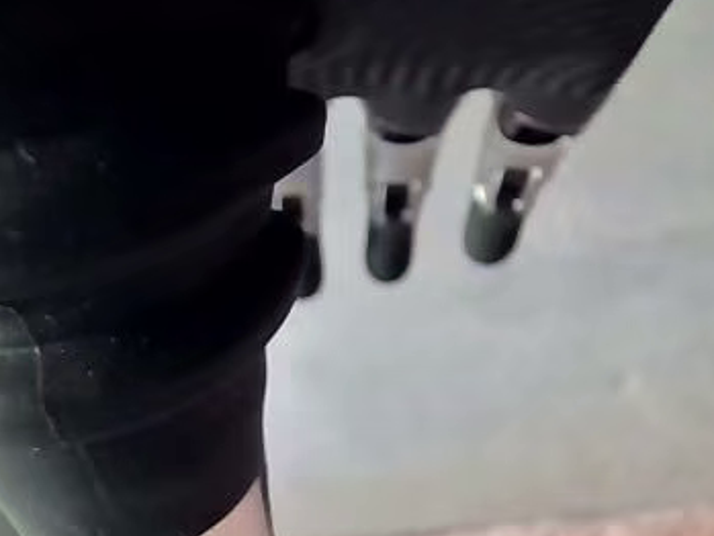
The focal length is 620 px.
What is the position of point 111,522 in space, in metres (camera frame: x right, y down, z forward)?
(-0.030, 0.031, 0.072)

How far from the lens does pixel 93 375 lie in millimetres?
60

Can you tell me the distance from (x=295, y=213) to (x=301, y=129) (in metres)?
0.078

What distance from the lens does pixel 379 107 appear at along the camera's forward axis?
0.360 feet

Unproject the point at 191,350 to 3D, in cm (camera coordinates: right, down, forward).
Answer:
(-1.7, 0.9, 6.3)

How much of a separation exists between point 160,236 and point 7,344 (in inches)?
0.74

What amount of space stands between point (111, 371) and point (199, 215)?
0.018m

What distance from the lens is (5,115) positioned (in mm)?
47

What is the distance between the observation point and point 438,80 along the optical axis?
96 millimetres

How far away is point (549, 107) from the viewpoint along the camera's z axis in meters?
0.108

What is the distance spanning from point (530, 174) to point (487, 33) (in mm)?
64

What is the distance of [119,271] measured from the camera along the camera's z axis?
56 mm

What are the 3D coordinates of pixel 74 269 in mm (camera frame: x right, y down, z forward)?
(-25, 0, 54)

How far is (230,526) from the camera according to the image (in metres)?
0.083

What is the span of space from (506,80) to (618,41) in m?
0.016

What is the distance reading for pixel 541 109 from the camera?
0.355ft

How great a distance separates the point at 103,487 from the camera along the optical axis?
0.225 ft

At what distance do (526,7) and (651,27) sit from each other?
0.068ft
